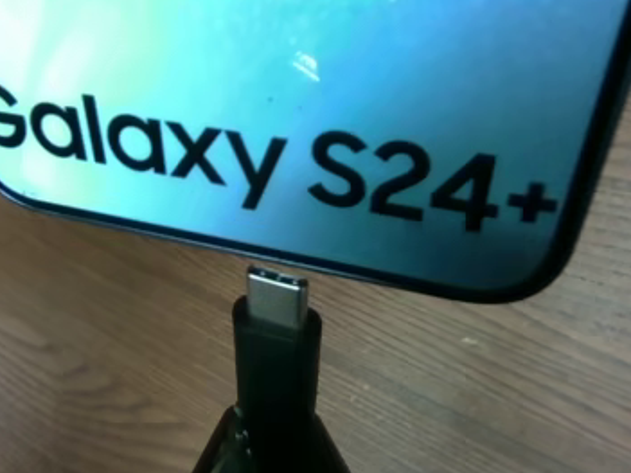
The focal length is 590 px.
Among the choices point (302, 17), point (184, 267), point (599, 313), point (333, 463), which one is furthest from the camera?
point (184, 267)

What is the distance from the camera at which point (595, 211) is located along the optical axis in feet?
1.12

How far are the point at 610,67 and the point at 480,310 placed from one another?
319 millimetres

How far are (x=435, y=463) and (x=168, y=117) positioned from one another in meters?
0.34

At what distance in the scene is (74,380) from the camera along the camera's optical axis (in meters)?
0.44

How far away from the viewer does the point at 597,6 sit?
0.155ft

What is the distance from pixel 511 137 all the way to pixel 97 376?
438 millimetres

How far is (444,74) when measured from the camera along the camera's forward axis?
2.07 inches

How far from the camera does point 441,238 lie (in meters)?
0.06

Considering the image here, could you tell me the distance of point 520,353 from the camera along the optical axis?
0.34 metres

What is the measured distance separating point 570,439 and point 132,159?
1.091ft

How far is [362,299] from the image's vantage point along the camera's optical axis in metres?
0.38

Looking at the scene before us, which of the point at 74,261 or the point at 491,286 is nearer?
the point at 491,286

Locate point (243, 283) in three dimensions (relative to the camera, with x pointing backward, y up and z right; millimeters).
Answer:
(-407, -32, -50)

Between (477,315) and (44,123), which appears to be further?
(477,315)

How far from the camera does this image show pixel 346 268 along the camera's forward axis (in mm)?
66

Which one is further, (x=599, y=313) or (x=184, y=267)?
(x=184, y=267)

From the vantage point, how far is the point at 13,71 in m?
0.06

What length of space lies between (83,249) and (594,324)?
364mm

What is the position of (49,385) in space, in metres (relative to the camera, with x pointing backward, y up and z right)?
(-0.448, -0.117, -0.209)

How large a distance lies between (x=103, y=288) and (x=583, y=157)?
1.433 ft

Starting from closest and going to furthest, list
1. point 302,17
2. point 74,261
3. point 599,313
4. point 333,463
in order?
point 302,17 < point 333,463 < point 599,313 < point 74,261

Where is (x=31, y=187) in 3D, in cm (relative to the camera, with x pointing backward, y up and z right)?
(-7.2, 0.6, -3.6)
